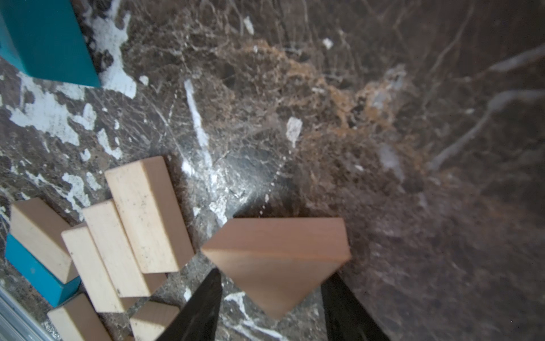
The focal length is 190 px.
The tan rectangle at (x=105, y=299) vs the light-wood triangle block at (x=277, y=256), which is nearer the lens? The light-wood triangle block.
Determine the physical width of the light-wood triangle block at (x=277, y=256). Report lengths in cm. 4.2 centimetres.
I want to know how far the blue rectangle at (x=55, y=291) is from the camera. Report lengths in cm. 14.7 centimetres.
